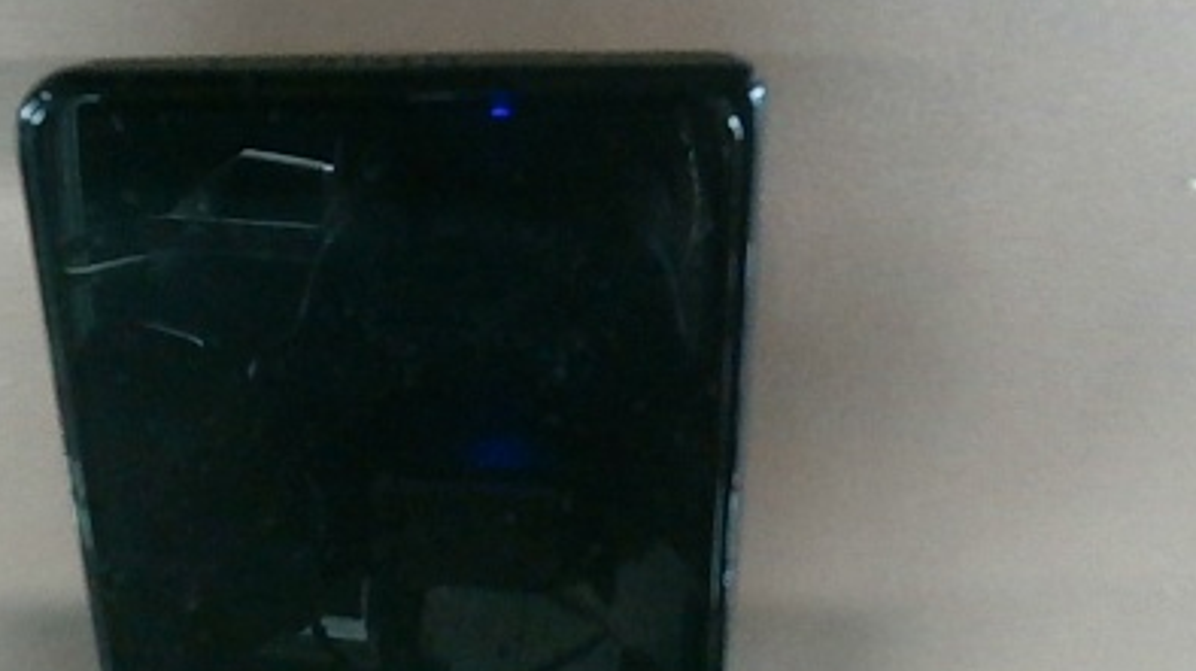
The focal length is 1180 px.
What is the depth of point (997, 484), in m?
0.151
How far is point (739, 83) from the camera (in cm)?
11.0
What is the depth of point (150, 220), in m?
0.113
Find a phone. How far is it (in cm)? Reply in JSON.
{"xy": [399, 320], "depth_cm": 11.6}
